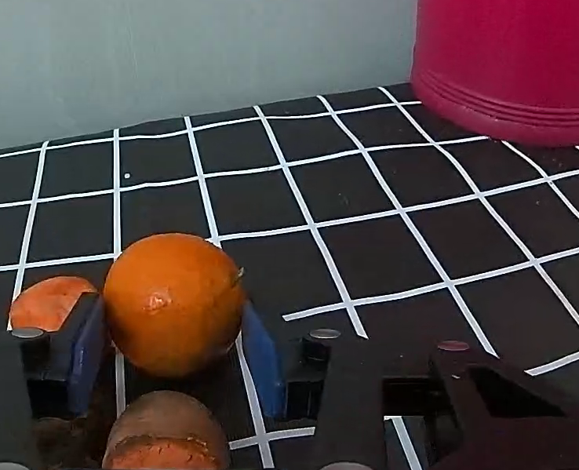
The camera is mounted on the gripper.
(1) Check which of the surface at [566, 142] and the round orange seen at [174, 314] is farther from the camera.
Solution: the surface at [566, 142]
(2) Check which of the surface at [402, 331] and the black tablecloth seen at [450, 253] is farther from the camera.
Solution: the black tablecloth seen at [450, 253]
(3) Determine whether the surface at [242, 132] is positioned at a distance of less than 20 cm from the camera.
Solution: nope
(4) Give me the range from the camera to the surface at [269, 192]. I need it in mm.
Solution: around 258 mm
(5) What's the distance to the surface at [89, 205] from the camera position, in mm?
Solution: around 252 mm
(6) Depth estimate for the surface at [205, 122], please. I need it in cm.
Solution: around 31.1 cm
